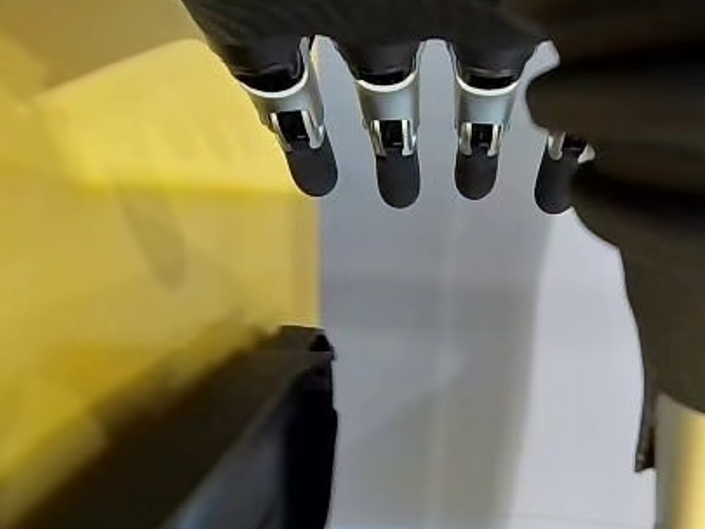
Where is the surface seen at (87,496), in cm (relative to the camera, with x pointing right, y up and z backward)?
(-6.9, -6.1, -14.6)

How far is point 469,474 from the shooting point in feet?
2.686

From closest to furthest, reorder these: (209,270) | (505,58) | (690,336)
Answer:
(690,336) < (505,58) < (209,270)

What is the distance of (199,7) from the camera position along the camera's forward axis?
0.302 ft

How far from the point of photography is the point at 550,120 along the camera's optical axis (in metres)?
0.070

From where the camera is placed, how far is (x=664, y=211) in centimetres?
5.5

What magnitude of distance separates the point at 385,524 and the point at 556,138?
2.778 feet

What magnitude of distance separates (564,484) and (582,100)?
87.5 centimetres

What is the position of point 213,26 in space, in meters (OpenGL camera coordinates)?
(-0.021, 0.036, -0.096)

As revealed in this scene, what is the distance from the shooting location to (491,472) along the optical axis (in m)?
0.812

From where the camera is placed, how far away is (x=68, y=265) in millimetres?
173

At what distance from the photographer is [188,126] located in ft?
0.804

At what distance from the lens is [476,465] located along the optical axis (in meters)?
0.816

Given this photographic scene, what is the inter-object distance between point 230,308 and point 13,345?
0.436 feet

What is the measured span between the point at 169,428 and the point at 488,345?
0.678 m

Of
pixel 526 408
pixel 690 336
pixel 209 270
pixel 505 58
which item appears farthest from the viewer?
pixel 526 408

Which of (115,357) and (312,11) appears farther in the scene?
(115,357)

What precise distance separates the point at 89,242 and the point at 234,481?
8.6 cm

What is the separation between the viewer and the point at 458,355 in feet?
2.657

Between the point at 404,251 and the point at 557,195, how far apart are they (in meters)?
0.661

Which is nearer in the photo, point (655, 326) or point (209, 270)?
point (655, 326)

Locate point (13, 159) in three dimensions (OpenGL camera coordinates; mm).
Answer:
(-85, 25, -156)

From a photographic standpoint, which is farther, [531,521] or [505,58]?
[531,521]
